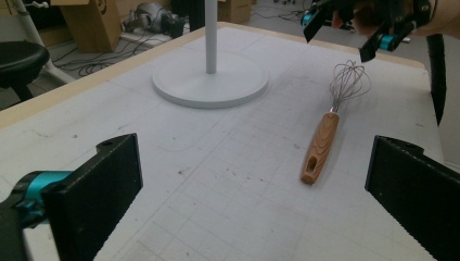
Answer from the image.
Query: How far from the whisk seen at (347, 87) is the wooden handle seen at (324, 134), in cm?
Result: 19.2 centimetres
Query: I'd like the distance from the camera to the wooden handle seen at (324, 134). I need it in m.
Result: 0.291 metres
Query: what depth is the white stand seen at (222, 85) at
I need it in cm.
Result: 39.5 centimetres
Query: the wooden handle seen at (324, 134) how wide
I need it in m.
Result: 0.022 metres
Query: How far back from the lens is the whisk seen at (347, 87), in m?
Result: 0.432 metres
